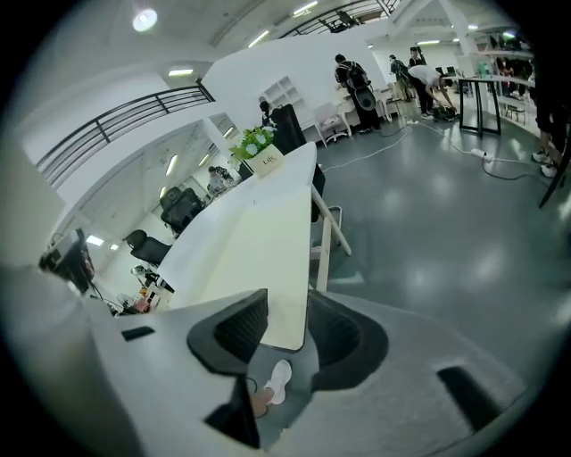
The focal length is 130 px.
Query: How far into the scene is pixel (347,127), counting from the camera? Roughly is fine. Don't use digits.
Result: two hundred forty-four centimetres
Query: Depth reading at pixel (366,179)? Roughly is fine. Don't use digits.
Result: one hundred thirty-two centimetres
Query: Which object lies further away from the lens, pixel (404,209) or pixel (388,141)?
Result: pixel (388,141)
Query: Find the depth of pixel (205,112). Roughly is fine. Don't use digits.
Result: two hundred sixty centimetres
Query: What distance is pixel (217,137) from the camera at? Roughly is fine. Don't use digits.
Result: two hundred ninety-one centimetres
Query: Distance of pixel (336,105) from the lens? Roughly is fine. Don't use digits.
Result: two hundred eighteen centimetres
Query: Work out how far pixel (217,137) is from pixel (404,209). Roughly is fine. Don't use digits.
Result: four hundred six centimetres
